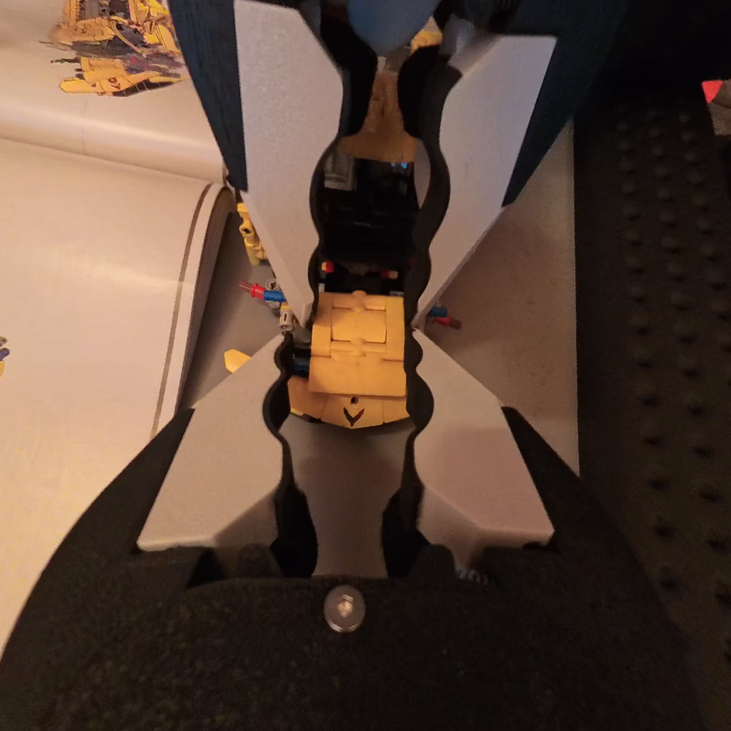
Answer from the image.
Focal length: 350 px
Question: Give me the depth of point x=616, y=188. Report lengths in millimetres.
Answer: 247mm.

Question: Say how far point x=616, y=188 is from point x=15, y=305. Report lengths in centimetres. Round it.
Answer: 36cm.

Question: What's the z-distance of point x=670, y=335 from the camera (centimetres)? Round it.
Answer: 21cm.

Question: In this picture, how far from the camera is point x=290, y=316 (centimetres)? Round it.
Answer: 17cm.

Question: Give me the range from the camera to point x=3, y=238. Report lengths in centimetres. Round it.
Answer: 15cm.

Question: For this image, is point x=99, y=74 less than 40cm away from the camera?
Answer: Yep.

